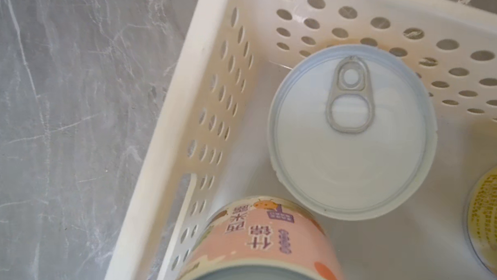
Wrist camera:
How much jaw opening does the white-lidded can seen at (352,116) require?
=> Close to 7.8 cm.
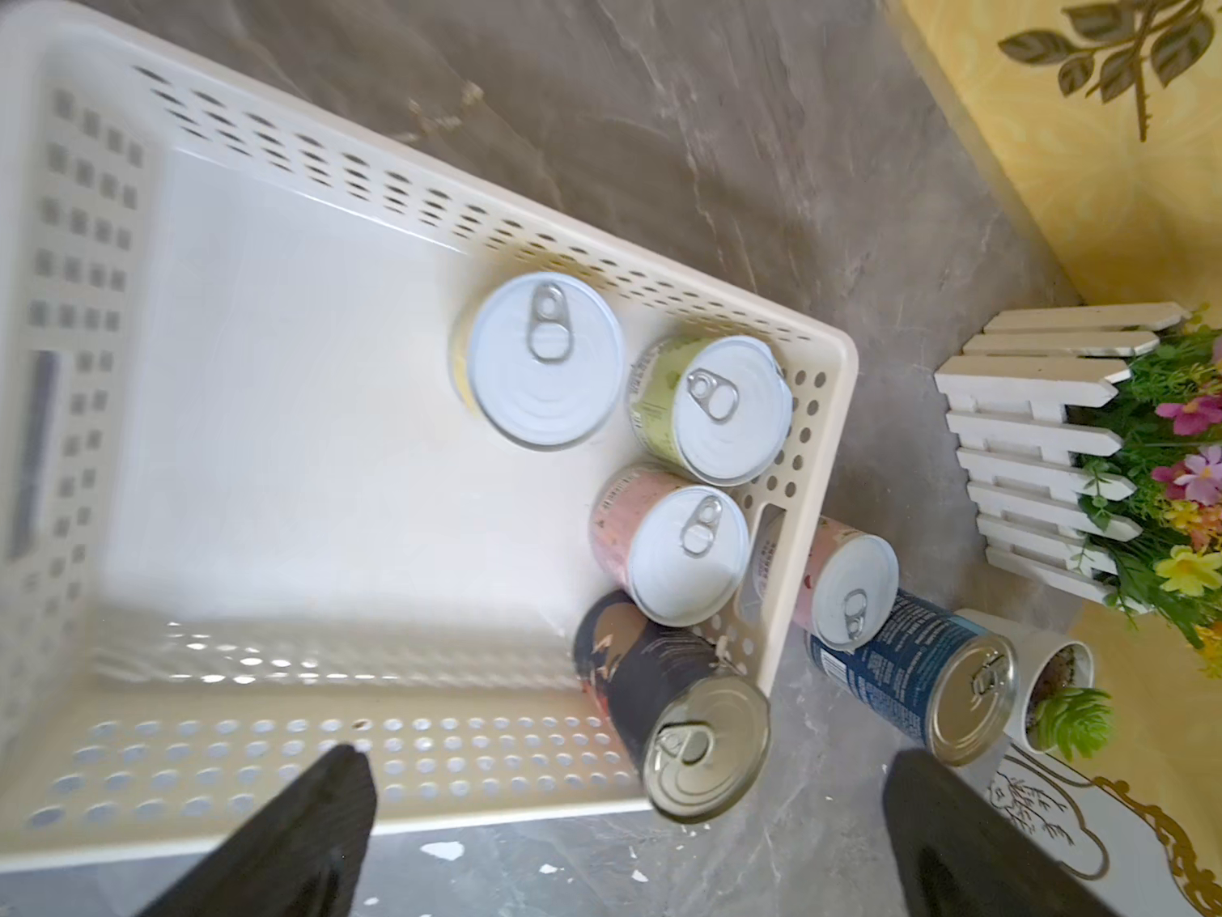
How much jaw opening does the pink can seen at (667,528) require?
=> Close to 9.3 cm.
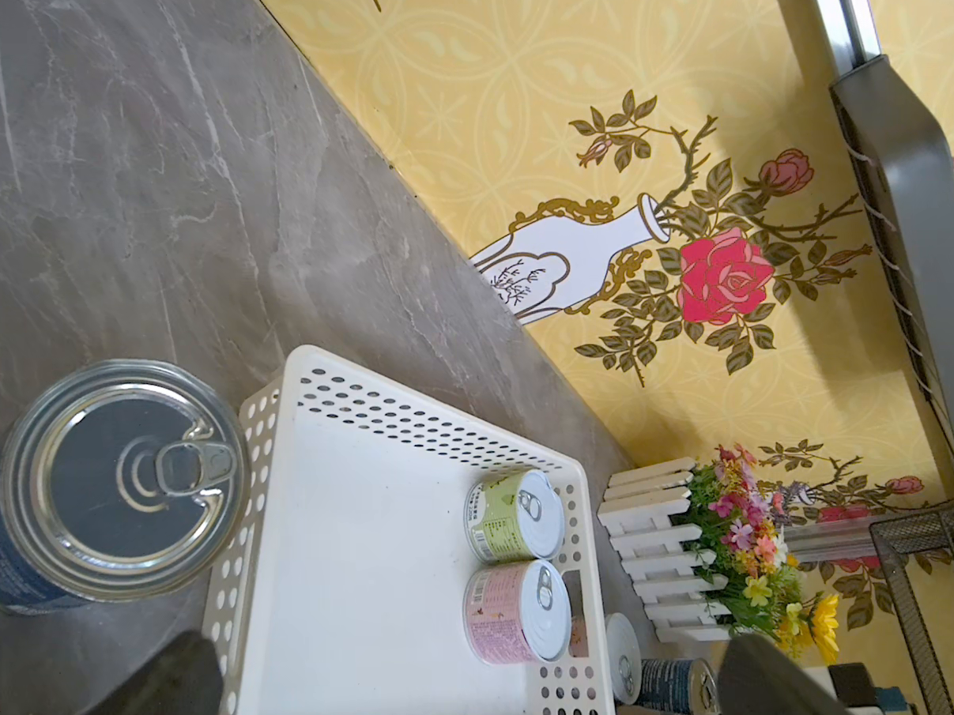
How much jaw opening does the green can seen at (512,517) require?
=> Close to 9.2 cm.
